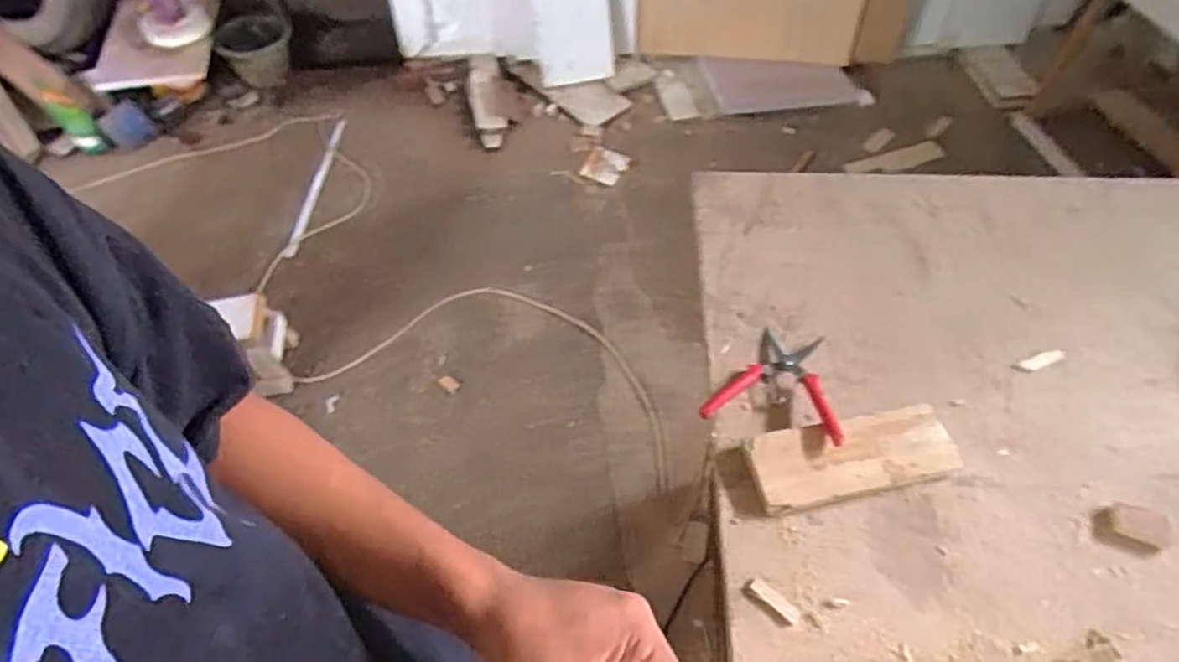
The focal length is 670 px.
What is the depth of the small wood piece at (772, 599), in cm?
65.5
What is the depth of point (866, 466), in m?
0.716
